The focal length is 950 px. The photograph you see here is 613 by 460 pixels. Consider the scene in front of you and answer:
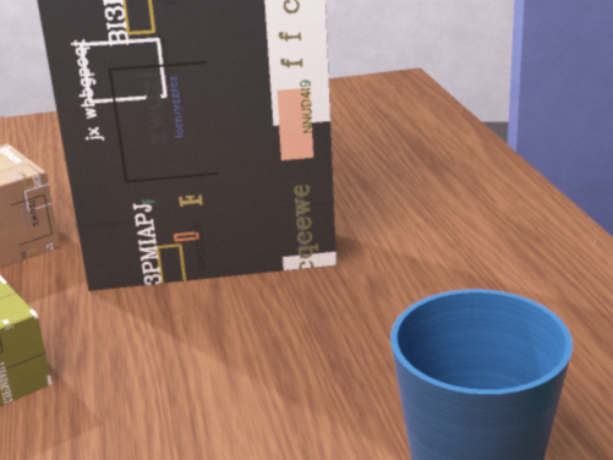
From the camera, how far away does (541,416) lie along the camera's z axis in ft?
1.404

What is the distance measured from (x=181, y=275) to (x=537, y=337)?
0.304 metres

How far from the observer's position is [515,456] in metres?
0.435

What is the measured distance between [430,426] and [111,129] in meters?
0.314

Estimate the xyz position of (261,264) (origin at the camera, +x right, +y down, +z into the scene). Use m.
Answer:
(-0.033, 0.025, 0.696)

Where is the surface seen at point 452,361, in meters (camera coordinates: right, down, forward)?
(0.076, 0.069, 0.494)

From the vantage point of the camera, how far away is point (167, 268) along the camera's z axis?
2.259 feet

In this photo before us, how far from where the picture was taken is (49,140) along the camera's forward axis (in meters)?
0.947

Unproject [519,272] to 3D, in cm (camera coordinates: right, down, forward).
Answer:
(15.4, 3.1, 68.1)

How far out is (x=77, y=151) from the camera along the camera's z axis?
64.0 cm

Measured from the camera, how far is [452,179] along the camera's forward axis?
0.824 meters

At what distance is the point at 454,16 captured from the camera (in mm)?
2844

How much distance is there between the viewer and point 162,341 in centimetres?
63.0

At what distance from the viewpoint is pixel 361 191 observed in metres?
0.812
